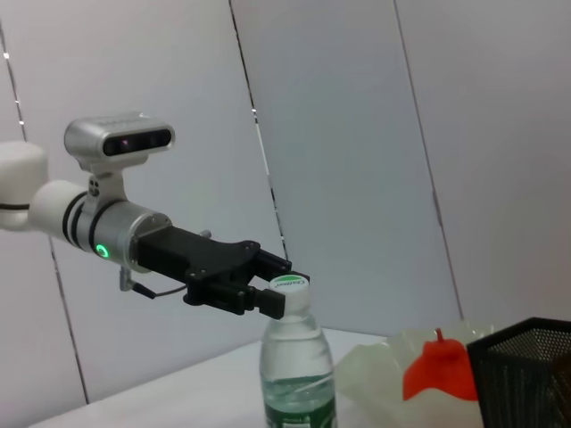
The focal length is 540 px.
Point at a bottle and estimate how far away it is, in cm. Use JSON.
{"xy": [296, 375], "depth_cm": 43.2}
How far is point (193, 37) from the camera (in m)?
1.02
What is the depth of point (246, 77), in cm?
106.7
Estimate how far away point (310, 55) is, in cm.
89.6
